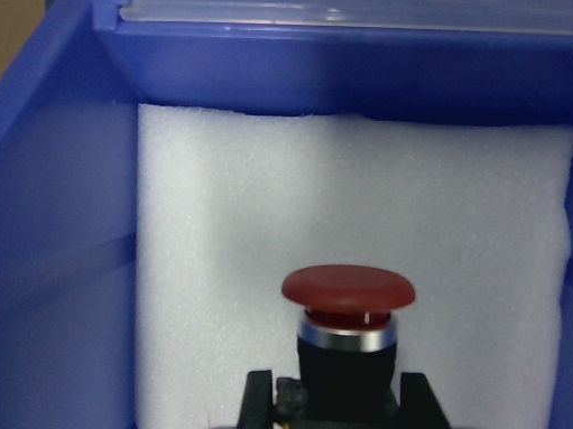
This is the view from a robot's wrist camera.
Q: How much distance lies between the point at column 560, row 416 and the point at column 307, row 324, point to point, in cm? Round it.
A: 12 cm
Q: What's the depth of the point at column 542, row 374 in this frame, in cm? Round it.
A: 21 cm
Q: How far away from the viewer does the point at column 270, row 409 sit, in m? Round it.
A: 0.14 m
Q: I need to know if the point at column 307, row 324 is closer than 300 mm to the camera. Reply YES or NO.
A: YES
